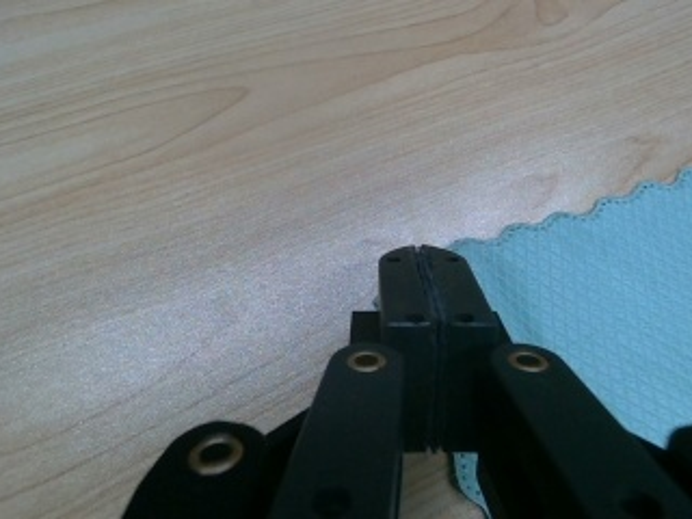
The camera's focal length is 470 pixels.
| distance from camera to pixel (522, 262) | 11.8 cm. |
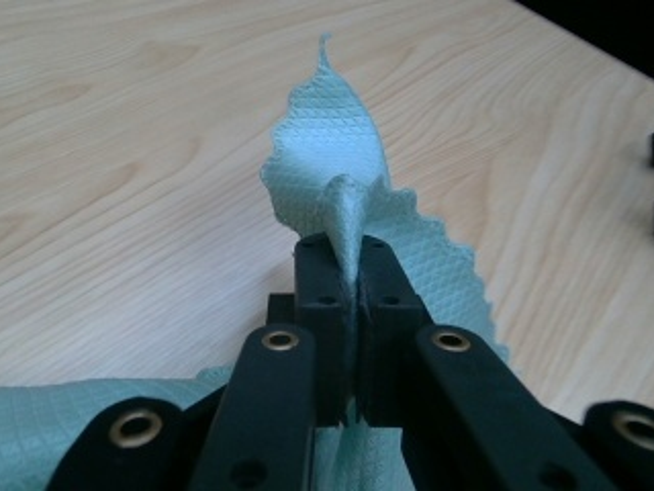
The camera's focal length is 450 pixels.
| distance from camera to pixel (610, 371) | 18.4 cm. |
